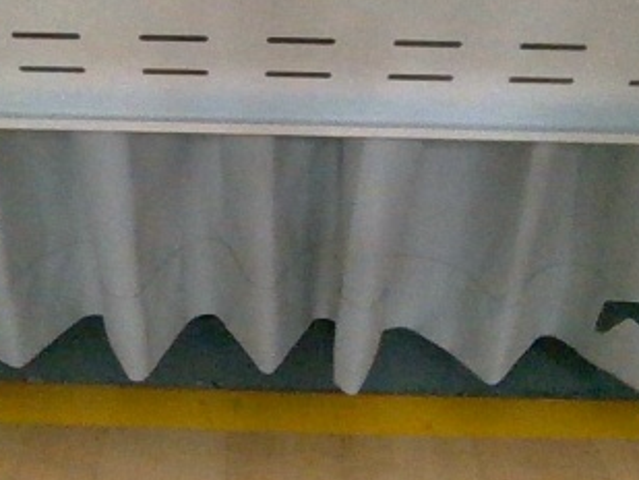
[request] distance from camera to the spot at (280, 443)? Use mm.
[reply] 813 millimetres
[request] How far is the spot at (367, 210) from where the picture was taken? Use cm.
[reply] 74.1 centimetres
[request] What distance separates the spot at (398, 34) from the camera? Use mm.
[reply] 561 millimetres
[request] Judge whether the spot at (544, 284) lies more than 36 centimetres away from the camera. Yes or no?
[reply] Yes
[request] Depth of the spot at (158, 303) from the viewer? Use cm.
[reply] 80.8 centimetres
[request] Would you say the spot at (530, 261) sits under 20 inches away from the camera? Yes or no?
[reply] No
